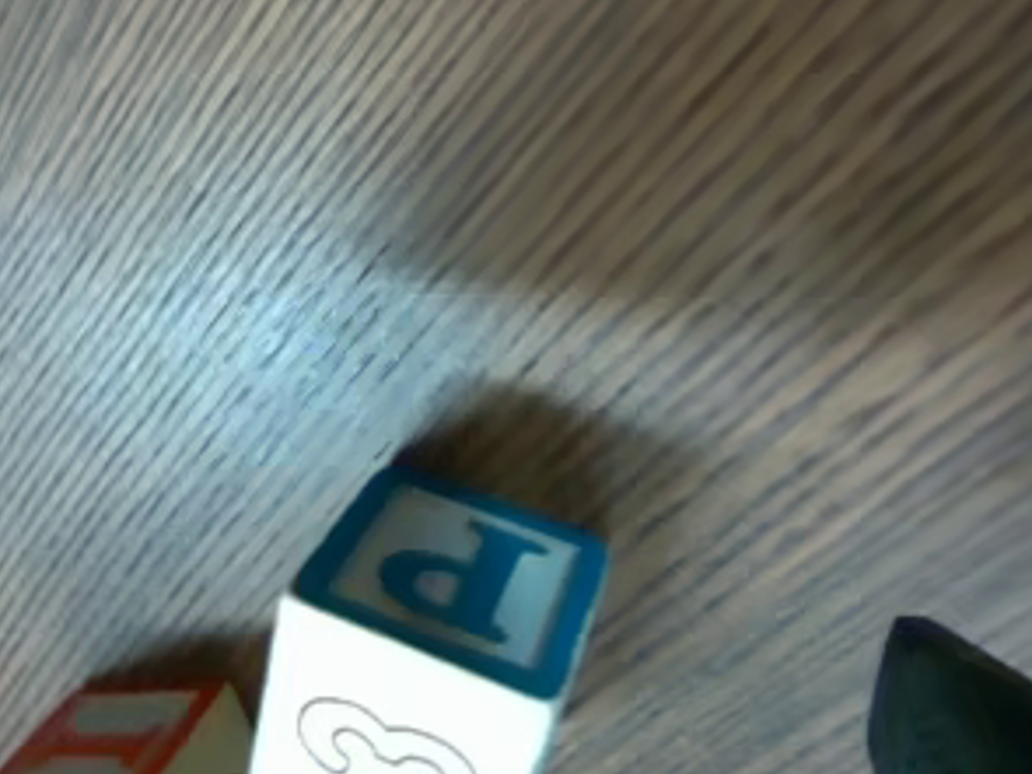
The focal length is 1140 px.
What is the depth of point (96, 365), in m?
0.153
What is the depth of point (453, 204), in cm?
12.7
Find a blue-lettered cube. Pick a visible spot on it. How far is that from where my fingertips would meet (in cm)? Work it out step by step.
Where the fingertips would meet: at (399, 669), depth ≈ 9.5 cm
Blue-lettered cube: at (432, 625), depth ≈ 11.4 cm
Ahead = object depth − fingertip depth = 11.4 − 9.5 = 1.9 cm
Right of the fingertips ≈ 0.3 cm
Down from the fingertips ≈ 0.3 cm
Total distance = √(ahead² + right² + down²) = √(1.9² + 0.3² + 0.3²) = 1.9 cm
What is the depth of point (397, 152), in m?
0.127
